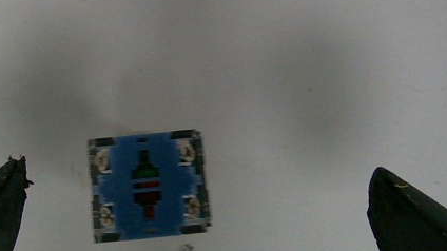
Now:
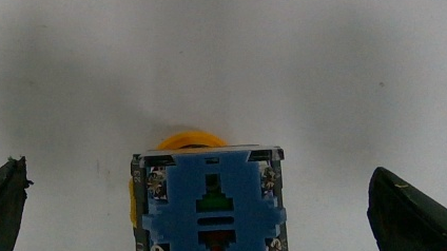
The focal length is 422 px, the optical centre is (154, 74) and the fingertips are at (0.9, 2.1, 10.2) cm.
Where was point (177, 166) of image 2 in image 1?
[116, 145]
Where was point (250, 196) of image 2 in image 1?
[172, 165]
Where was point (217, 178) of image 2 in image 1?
[147, 153]
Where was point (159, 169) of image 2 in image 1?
[104, 148]
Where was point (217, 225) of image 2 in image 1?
[148, 187]
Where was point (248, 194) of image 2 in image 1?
[170, 164]
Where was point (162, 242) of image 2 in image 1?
[108, 203]
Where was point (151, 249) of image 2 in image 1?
[100, 210]
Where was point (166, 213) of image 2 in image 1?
[109, 181]
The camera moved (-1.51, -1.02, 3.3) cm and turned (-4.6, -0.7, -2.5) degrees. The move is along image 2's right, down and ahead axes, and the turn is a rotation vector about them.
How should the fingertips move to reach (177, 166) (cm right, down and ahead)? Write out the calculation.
Same point in image 1: (116, 145)
Lens distortion: small
With the camera's turn undone = (116, 145) rotated by (4.6, 0.7, 2.5) degrees = (119, 109)
Disparity in x = 119 − 177 = -58 px
Pixels from centre = 119 − 154 = -35 px
Depth = (focal length × move right − pixels from centre × move ahead) / disparity = (422 × (-1.51) − (-35) × 3.3) / (-58) = (-637.22 − (-115.5)) / (-58) = -521.72 / (-58) = 9.0 cm
Right of the camera = (x − centre x) × depth / focal length = (177 − 154) × 9.0 / 422 = 0.5 cm
Down from the camera = (y − centre y) × depth / focal length = (166 − 74) × 9.0 / 422 = 2.0 cm
Offset = (right, down, depth) − fingertips = (0.5, 2.0, 9.0) − (0.9, 2.1, 10.2) = (-0.4, -0.1, -1.2) cm
Would closing now pinch that exact spot? yes
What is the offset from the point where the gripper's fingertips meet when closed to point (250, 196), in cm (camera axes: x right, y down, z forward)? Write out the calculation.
Same point in image 1: (172, 165)
Lens distortion: small
With the camera's turn undone = (172, 165) rotated by (4.6, 0.7, 2.5) degrees = (174, 131)
Disparity in x = 174 − 250 = -76 px
Pixels from centre = 174 − 154 = 20 px
Depth = (focal length × move right − pixels from centre × move ahead) / disparity = (422 × (-1.51) − 20 × 3.3) / (-76) = (-637.22 − 66) / (-76) = -703.22 / (-76) = 9.3 cm
Right of the camera = (x − centre x) × depth / focal length = (250 − 154) × 9.3 / 422 = 2.1 cm
Down from the camera = (y − centre y) × depth / focal length = (196 − 74) × 9.3 / 422 = 2.7 cm
Offset = (right, down, depth) − fingertips = (2.1, 2.7, 9.3) − (0.9, 2.1, 10.2) = (1.2, 0.6, -0.9) cm
Would closing now pinch that exact spot? yes
